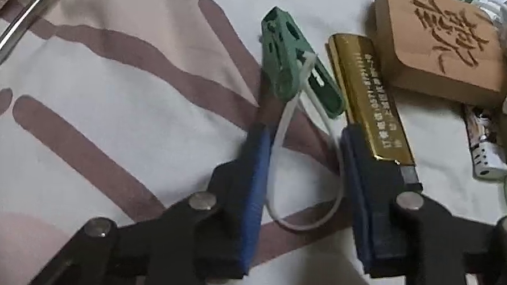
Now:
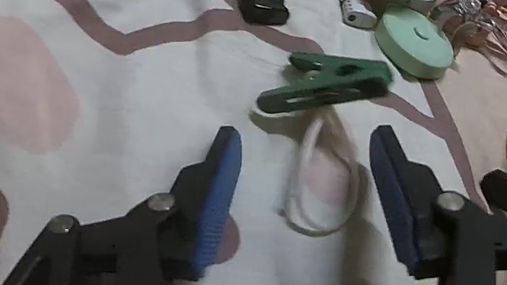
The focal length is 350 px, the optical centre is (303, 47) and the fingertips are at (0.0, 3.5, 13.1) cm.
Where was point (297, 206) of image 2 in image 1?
out of view
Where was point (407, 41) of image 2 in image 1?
out of view
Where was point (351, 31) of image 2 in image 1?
[481, 188]
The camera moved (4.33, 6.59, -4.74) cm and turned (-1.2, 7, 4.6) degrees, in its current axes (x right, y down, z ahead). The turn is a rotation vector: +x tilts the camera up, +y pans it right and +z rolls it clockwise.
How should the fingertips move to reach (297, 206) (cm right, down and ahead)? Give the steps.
In image 1: out of view, so can't triangulate
Depth ≈ 11.4 cm
Right of the camera ≈ -0.2 cm
Down from the camera ≈ 5.6 cm
Offset = (right, down, depth) - fingertips = (-0.2, 5.6, 11.4) - (0.0, 3.5, 13.1) = (-0.2, 2.1, -1.7) cm
Between the fingers? maybe
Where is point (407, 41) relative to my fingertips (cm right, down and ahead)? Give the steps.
In image 1: out of view, so can't triangulate
Depth ≈ 18.5 cm
Right of the camera ≈ 5.7 cm
Down from the camera ≈ -0.3 cm
Offset = (right, down, depth) - fingertips = (5.7, -0.3, 18.5) - (0.0, 3.5, 13.1) = (5.7, -3.8, 5.4) cm
Between the fingers? no
